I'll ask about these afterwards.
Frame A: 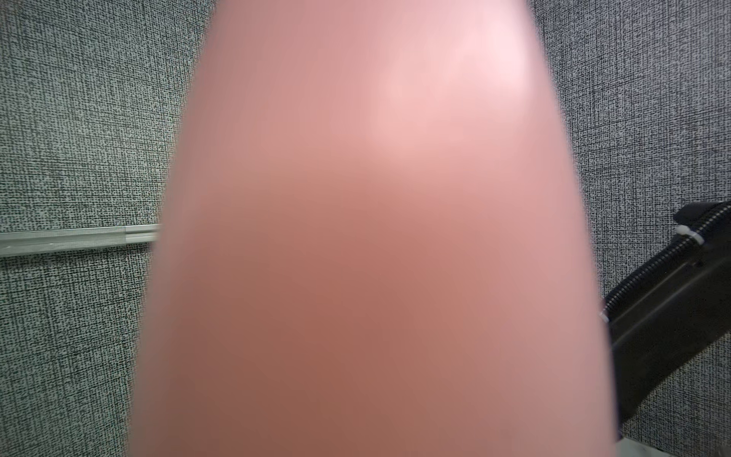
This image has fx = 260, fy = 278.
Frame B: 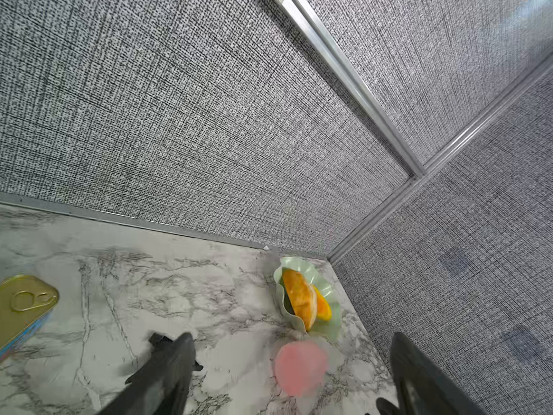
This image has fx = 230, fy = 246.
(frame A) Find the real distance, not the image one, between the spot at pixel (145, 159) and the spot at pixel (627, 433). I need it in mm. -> Approximately 1106 millimeters
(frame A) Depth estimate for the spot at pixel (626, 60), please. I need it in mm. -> Approximately 506 millimeters
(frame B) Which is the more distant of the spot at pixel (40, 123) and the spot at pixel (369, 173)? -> The spot at pixel (369, 173)
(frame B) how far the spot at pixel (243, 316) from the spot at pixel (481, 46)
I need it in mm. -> Approximately 806 millimeters
